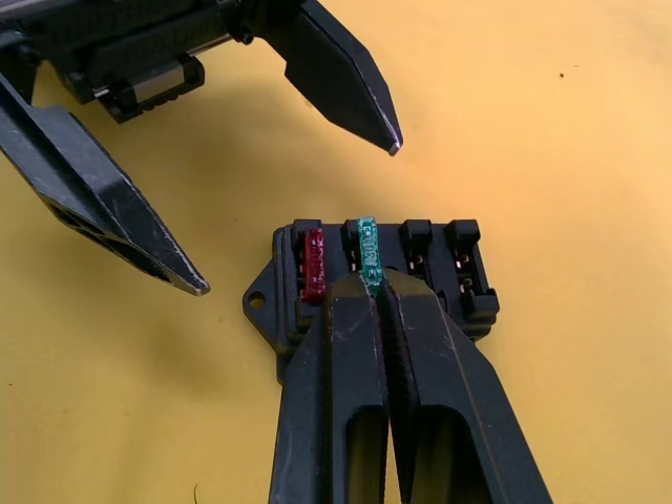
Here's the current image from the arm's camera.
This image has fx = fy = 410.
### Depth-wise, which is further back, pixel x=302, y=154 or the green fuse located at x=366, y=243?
Pixel x=302, y=154 is farther.

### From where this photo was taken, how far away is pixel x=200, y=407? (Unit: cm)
Its depth is about 12.3 centimeters.

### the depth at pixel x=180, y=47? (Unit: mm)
That's 134 millimeters.

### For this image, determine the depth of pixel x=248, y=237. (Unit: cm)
The depth is 15.0 centimeters.

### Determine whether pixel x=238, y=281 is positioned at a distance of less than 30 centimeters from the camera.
Yep

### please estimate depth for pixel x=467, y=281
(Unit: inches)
Looks like 5.5 inches.

